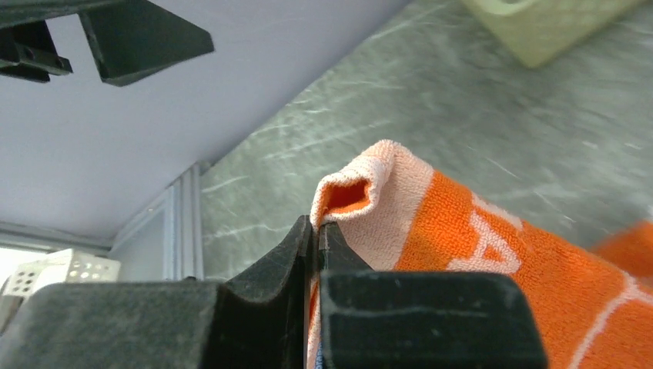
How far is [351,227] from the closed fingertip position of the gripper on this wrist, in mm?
20

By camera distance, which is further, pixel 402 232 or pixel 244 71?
pixel 244 71

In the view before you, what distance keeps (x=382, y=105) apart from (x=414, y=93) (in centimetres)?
3.8

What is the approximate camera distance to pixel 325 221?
13.1 cm

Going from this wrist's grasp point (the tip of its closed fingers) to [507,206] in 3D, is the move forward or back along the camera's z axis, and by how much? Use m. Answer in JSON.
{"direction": "forward", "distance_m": 0.107}

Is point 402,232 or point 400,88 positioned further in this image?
point 400,88

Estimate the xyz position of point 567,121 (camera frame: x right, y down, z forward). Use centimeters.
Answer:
(17.9, -4.7, 25.2)

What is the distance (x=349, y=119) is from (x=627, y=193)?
257 mm

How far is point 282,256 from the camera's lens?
0.312ft

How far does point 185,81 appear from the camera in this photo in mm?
428

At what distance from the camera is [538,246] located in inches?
5.92

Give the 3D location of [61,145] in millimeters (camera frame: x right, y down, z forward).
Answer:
(-379, -52, 461)

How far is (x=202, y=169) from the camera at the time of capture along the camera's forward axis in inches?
21.47

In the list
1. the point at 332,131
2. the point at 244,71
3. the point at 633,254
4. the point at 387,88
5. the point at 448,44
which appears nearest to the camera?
the point at 633,254

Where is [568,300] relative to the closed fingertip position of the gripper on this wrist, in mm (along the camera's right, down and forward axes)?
(112, 34, 0)

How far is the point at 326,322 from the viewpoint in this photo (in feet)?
0.102

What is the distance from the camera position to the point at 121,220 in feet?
2.034

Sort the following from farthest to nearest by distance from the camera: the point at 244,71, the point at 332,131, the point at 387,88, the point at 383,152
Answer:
the point at 244,71, the point at 332,131, the point at 387,88, the point at 383,152

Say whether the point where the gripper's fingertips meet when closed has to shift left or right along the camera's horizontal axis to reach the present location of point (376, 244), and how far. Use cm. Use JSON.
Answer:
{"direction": "right", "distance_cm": 2.4}

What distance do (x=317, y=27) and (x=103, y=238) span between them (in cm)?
56.8

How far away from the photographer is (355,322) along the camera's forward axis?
0.102 ft

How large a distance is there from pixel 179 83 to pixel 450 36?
330 millimetres

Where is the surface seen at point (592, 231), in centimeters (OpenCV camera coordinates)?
(17.3, 3.3, 22.0)

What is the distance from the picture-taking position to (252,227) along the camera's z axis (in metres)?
0.423

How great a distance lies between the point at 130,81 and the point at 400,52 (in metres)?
0.274

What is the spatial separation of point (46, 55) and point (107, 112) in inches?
11.19

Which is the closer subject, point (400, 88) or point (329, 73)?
point (400, 88)
